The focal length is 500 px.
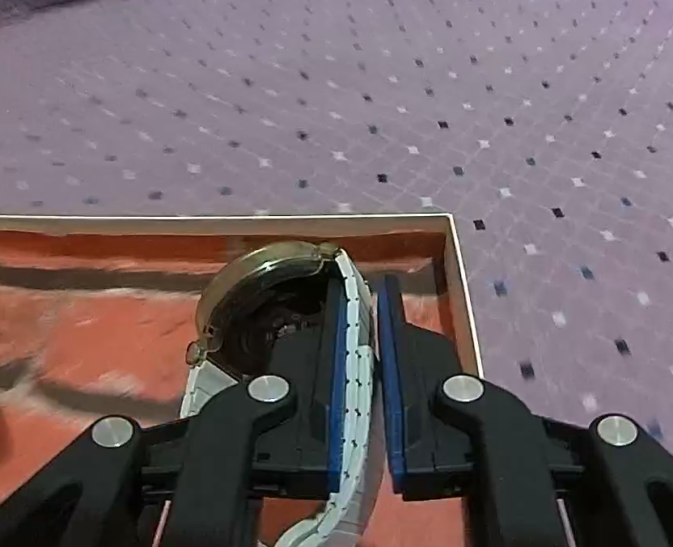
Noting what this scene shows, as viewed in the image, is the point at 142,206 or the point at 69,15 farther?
the point at 69,15

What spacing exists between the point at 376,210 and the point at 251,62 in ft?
0.819

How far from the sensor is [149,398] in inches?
9.15

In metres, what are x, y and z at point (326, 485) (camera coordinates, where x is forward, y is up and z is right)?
(0.069, -0.031, -0.002)

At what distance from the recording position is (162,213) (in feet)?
1.054

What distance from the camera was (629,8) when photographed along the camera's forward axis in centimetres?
50.5

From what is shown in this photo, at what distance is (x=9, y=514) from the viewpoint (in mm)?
51

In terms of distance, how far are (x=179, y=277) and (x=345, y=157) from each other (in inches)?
5.63

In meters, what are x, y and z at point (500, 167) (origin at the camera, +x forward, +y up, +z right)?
(0.323, 0.069, 0.112)

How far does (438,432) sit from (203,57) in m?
0.503

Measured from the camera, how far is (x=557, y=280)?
0.258 meters

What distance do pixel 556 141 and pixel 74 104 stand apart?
1.479ft

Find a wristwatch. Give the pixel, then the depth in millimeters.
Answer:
(276, 302), 114 millimeters

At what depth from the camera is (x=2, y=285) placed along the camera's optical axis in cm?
28.2

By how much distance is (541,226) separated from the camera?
285 mm

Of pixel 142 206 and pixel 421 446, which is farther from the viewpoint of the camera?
pixel 142 206

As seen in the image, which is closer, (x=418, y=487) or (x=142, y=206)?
(x=418, y=487)

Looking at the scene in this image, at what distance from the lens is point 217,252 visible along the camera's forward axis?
0.281 metres
